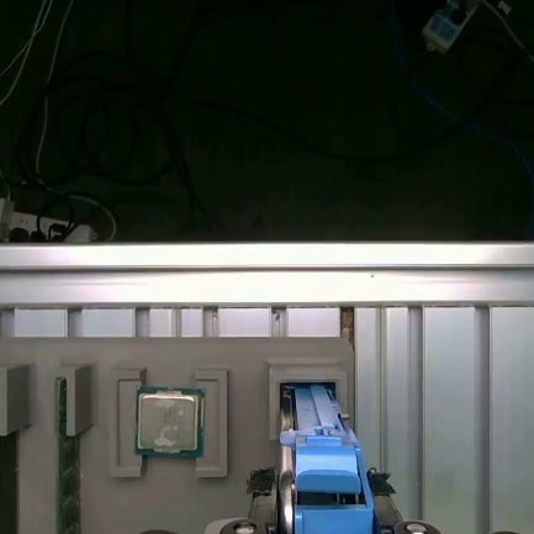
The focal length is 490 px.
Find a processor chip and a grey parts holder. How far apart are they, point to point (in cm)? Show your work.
Processor chip: pixel (169, 421), depth ≈ 26.1 cm
Grey parts holder: pixel (237, 501), depth ≈ 27.3 cm
Difference in the image plane ≈ 6.0 cm
Depth difference = 27.3 - 26.1 = 1.2 cm
Distance = √(difference in the image plane² + depth difference²) = √(6.0² + 1.2²) = 6.1 cm
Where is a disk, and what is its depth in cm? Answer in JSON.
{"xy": [324, 491], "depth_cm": 13.5}
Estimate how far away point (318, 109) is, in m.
1.08
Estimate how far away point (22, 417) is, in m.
0.26
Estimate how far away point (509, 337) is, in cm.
28.3
